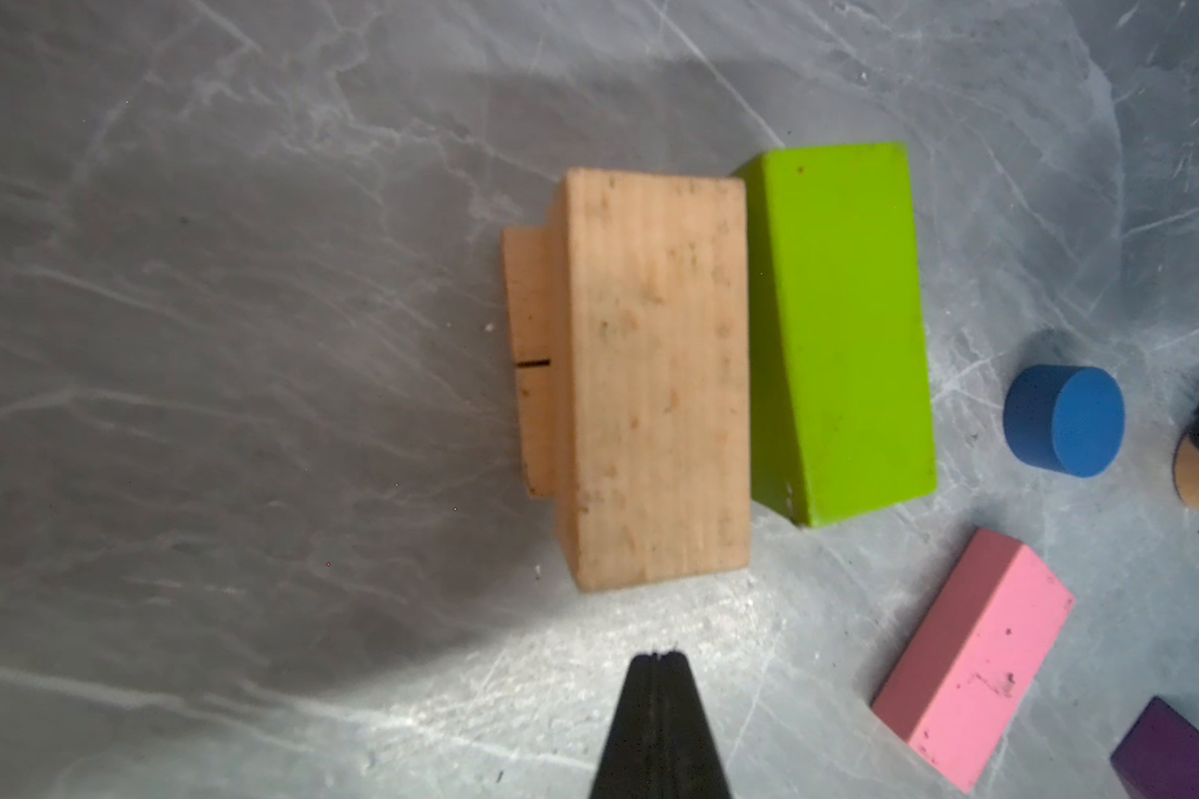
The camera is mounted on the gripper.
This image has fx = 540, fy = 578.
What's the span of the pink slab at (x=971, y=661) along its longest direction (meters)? Approx. 0.060 meters
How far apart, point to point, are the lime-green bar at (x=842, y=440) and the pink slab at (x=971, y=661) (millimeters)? Approx. 95 millimeters
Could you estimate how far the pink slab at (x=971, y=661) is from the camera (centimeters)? Approx. 14.5 centimeters
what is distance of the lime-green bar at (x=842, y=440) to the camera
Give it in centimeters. Approx. 9.5 centimeters
